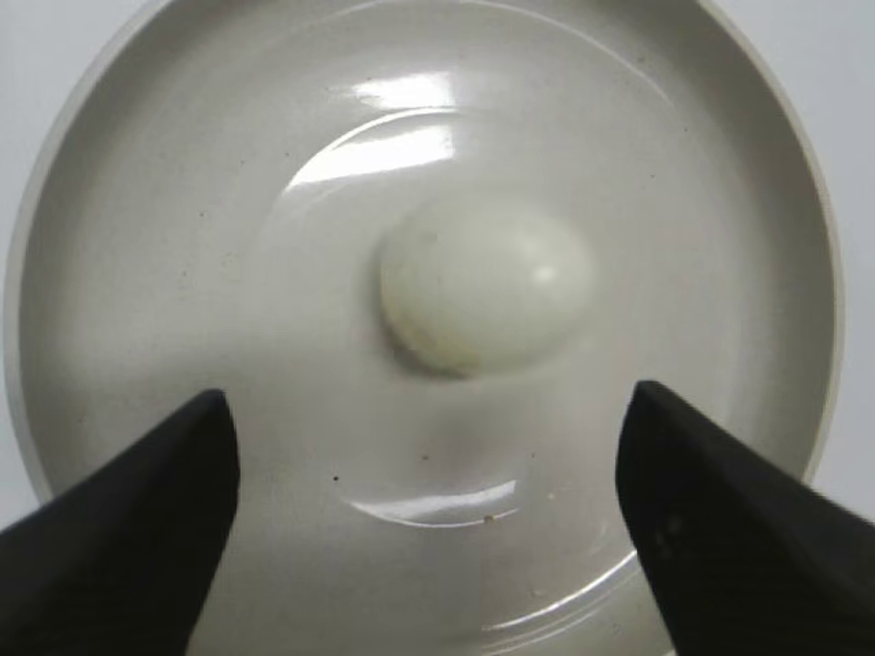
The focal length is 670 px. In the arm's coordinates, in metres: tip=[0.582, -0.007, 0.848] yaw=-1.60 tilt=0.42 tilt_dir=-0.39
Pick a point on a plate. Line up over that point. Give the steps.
Plate: pixel (233, 164)
Spot straight below the gripper: (392, 388)
Offset right in the image ≈ -0.042 m
Offset up in the image ≈ 0.061 m
Image right, in the arm's axes = (cos(yaw), sin(yaw)) = (cos(-1.60), sin(-1.60)) = (-0.029, -1.000)
Image up, in the arm's axes = (-sin(yaw), cos(yaw)) = (1.000, -0.029)
Move = offset right × image right + offset up × image up = -0.042 × (-0.029, -1.000) + 0.061 × (1.000, -0.029) = (0.062, 0.040) m
New position = tip + move = (0.582, -0.007) + (0.062, 0.040) = (0.644, 0.033) m
Length of the move = √(0.062² + 0.040²) = 0.074 m
Already lined up (within 0.02 m)? 0.074 ≥ 0.02, so no
